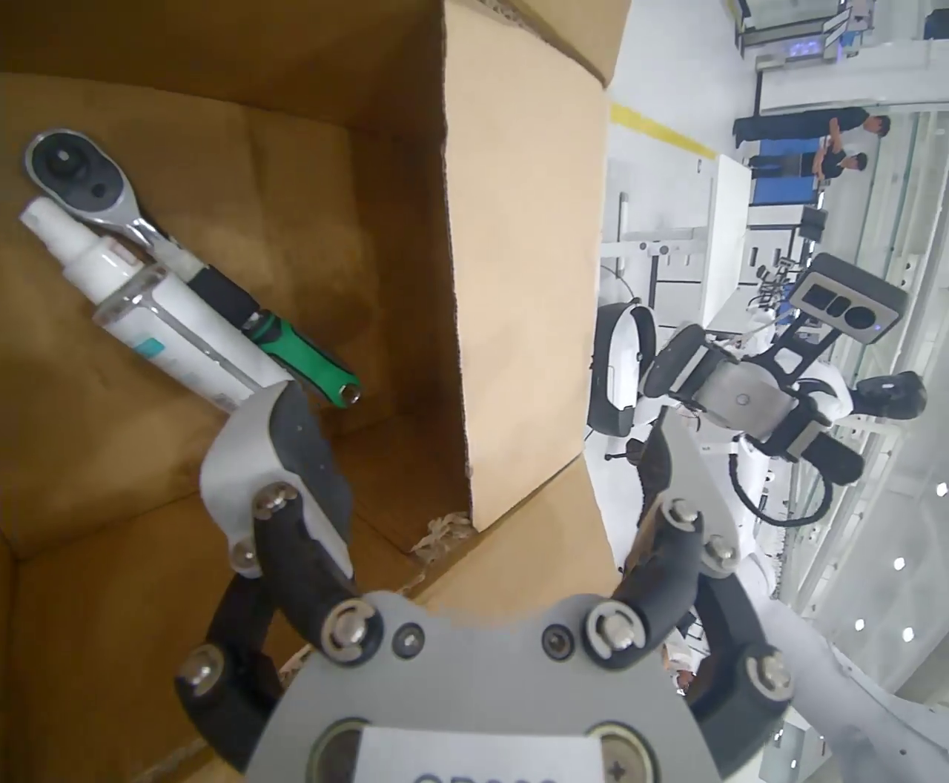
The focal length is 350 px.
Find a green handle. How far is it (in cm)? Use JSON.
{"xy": [275, 335], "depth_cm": 20.9}
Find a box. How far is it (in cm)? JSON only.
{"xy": [394, 172], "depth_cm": 26.1}
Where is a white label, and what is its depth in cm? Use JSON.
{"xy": [390, 754], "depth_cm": 4.3}
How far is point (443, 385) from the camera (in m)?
0.35
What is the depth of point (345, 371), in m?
0.25
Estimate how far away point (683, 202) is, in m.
2.92
